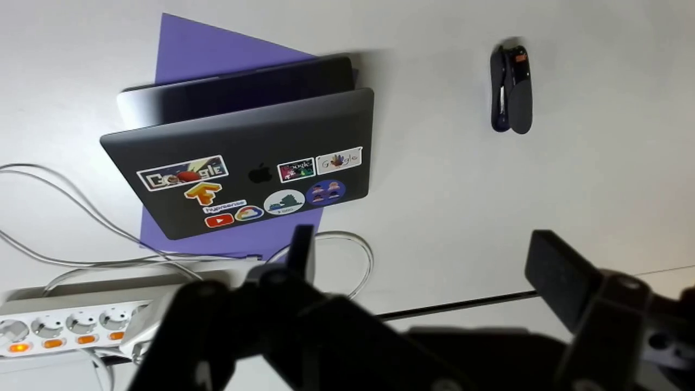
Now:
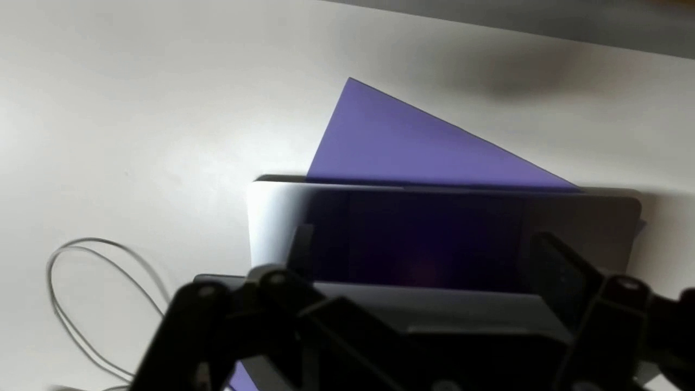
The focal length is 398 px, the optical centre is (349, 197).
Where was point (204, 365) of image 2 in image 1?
on the gripper
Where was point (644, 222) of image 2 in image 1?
[357, 70]
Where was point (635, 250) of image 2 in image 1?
[359, 88]
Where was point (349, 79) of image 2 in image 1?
[163, 14]
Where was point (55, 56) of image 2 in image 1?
out of view
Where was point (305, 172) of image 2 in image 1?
[153, 81]
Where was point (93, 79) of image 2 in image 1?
out of view
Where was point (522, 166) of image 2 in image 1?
[284, 51]
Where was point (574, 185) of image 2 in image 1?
[314, 56]
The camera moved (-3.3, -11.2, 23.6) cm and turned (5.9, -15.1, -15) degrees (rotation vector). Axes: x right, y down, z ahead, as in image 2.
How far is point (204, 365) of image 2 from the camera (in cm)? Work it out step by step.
Same point in image 1: it moves with the camera, so can't triangulate
Depth by eye ≈ 8.2 cm
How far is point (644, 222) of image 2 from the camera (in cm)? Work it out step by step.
Same point in image 1: (357, 70)
Lens distortion: small
Corrected for the turn = (357, 70) rotated by (-5.9, 15.1, 15) degrees = (491, 129)
Shift in x = 491 - 644 = -153 px
Pixels from centre = 491 - 349 = 142 px
Depth = (focal length × move right - pixels from centre × move ahead) / shift = (398 × (-3.3) - 142 × 23.6) / (-153) = (-1313.4 - 3351.2) / (-153) = -4664.6 / (-153) = 30.5 cm
